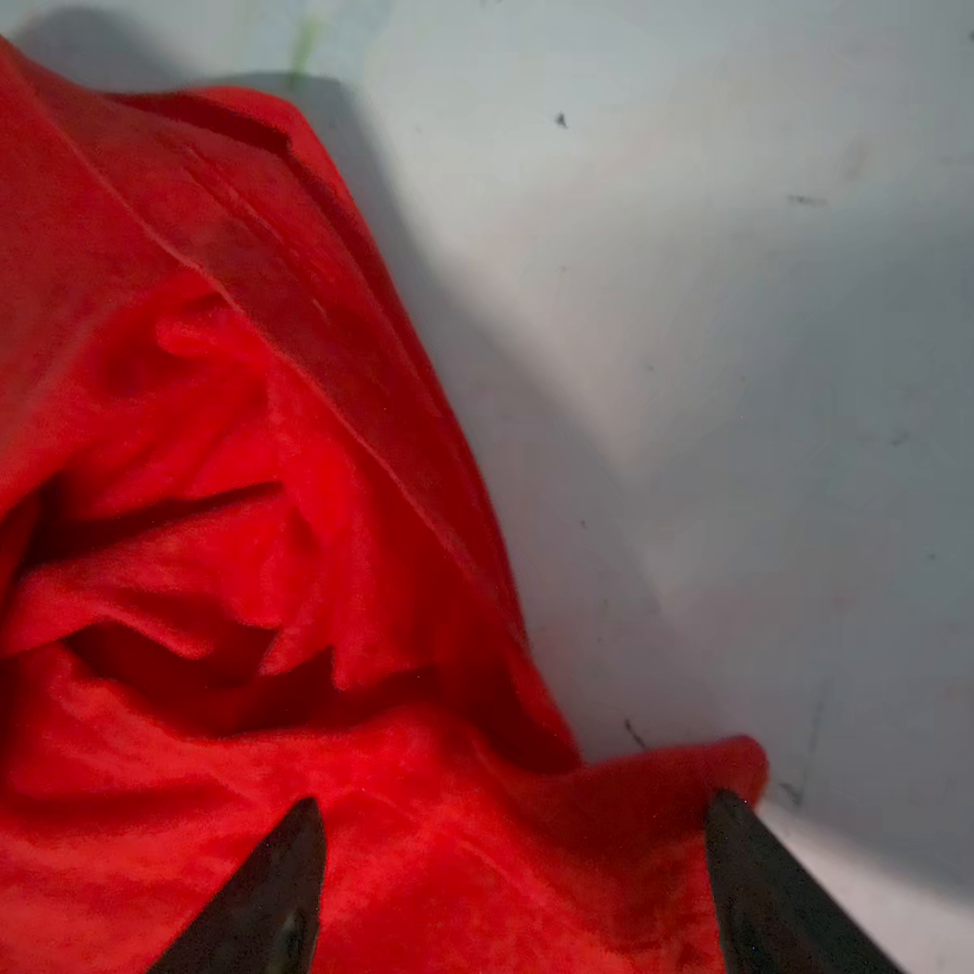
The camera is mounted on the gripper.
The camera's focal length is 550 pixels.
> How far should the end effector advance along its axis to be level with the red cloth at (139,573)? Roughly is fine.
approx. 5 cm
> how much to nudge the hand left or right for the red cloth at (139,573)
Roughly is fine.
left: 9 cm
